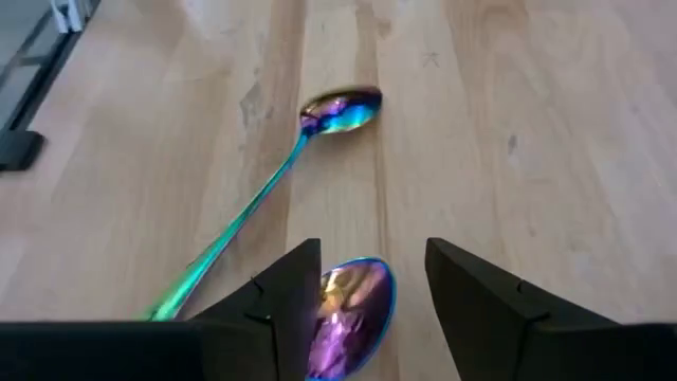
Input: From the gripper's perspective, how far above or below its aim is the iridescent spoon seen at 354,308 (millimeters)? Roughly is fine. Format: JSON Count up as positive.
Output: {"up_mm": -23}
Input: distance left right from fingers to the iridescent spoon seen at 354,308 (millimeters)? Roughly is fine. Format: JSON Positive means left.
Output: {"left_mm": 5}
